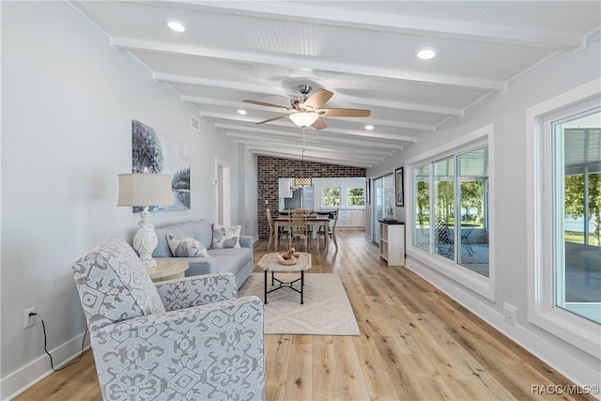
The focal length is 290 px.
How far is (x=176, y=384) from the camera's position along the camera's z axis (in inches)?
53.6

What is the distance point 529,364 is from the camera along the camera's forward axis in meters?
2.12

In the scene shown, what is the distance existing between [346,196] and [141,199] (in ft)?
32.0

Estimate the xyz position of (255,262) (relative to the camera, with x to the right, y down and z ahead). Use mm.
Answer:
(-874, 1214, 5730)

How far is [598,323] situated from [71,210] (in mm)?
3816

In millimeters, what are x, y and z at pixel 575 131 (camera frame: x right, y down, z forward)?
(1959, -496, 2086)

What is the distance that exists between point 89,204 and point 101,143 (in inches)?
21.7

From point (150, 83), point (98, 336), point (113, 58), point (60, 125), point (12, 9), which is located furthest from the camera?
point (150, 83)

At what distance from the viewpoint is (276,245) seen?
7293 millimetres

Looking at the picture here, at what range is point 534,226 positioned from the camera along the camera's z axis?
2273 mm

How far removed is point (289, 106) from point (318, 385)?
3.25 metres

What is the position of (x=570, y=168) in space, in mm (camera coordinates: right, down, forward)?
(1960, -232, 2123)

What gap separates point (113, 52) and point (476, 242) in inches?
170

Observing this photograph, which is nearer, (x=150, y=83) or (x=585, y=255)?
(x=585, y=255)

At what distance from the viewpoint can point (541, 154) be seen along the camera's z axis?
2.26m

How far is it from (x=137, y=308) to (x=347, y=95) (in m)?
2.95

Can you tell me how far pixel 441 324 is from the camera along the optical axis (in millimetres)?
2809

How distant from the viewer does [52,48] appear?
81.1 inches

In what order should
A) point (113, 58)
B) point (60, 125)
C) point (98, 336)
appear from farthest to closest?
1. point (113, 58)
2. point (60, 125)
3. point (98, 336)

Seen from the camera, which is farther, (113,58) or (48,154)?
(113,58)

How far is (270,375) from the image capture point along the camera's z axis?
2.01 m

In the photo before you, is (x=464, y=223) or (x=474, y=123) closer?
(x=474, y=123)

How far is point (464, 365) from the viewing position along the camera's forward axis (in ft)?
6.89
